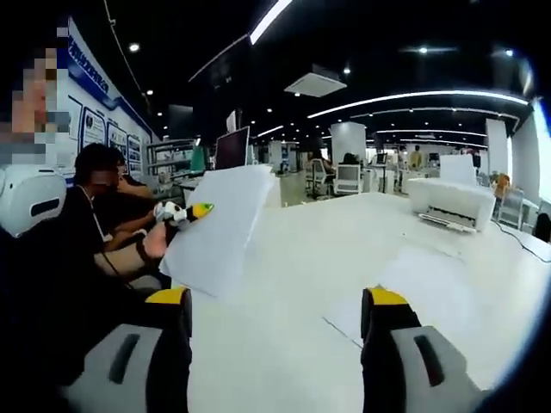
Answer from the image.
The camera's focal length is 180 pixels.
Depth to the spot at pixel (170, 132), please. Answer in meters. 1.30
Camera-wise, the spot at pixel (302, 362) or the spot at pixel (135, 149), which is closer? spot at pixel (302, 362)
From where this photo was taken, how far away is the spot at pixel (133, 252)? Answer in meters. 0.33
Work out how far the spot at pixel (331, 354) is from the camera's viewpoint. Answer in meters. 0.15
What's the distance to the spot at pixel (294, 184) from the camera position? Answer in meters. 5.26
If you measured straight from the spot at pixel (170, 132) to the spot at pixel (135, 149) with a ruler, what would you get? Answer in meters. 2.77
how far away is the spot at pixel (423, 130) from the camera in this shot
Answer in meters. 4.17
